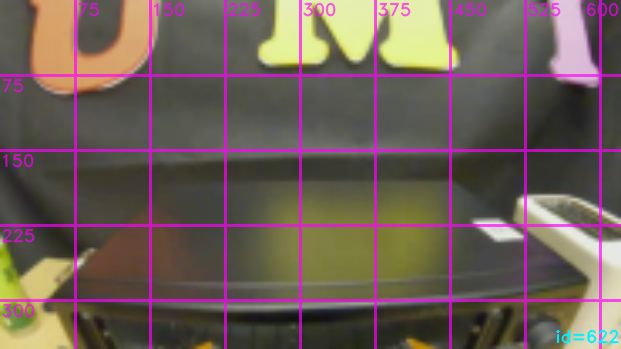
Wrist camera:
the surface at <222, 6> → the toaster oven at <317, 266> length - 21.1 inches
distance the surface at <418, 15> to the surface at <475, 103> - 8.0 inches
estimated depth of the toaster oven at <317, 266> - 7.7 inches
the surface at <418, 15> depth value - 22.0 inches
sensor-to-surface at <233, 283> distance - 7.0 inches
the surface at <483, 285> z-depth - 6.6 inches
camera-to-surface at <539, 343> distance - 6.3 inches
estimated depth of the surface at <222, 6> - 21.1 inches
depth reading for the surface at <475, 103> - 22.4 inches
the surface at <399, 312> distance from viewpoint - 6.3 inches
